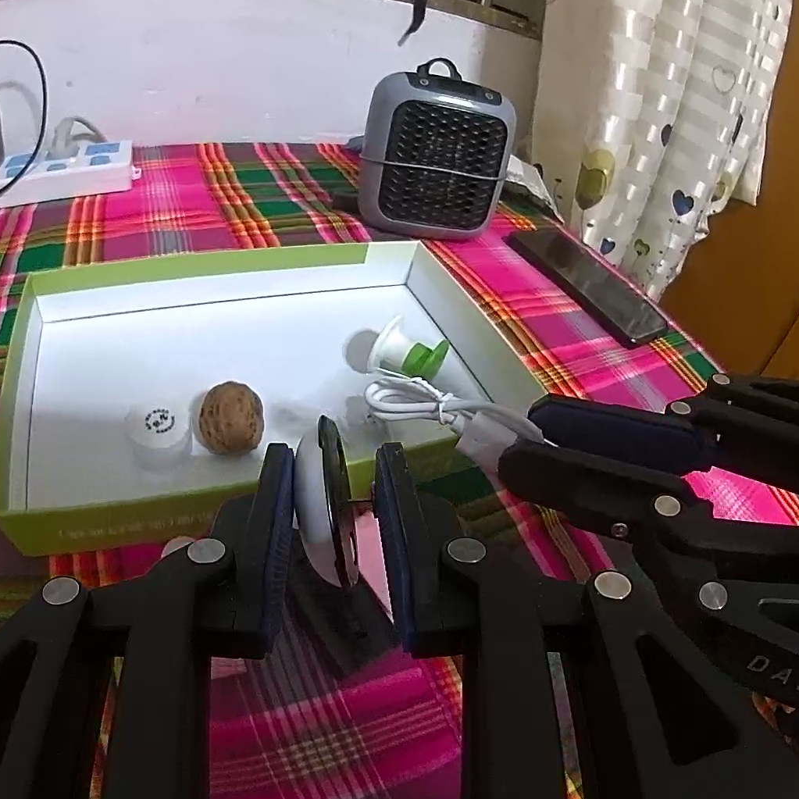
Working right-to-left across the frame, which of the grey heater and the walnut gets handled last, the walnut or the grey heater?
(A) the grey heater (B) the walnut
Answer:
(B)
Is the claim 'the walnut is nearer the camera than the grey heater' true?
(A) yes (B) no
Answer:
(A)
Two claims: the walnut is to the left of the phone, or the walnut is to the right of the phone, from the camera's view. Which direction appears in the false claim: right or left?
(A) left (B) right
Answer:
(B)
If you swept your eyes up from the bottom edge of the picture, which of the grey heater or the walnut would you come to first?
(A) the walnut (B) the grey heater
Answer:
(A)
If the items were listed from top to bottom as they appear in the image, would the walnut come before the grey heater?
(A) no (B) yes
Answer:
(A)
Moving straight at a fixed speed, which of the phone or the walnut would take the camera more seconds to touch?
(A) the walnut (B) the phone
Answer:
(B)
